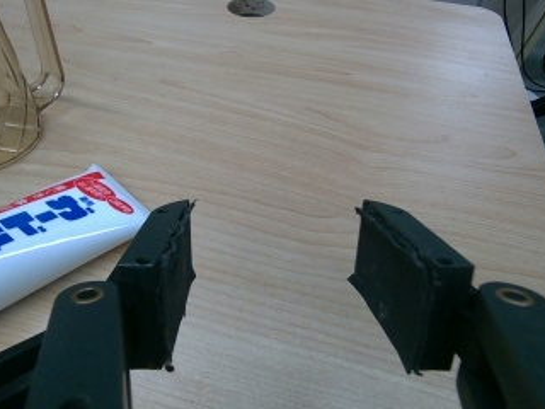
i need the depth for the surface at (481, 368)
approximately 6.7 centimeters

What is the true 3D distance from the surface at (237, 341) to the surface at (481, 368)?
approximately 11.0 centimeters

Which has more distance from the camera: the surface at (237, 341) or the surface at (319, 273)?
the surface at (319, 273)

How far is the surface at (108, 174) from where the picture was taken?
approximately 20.2 centimeters

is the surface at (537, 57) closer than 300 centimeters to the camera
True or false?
true

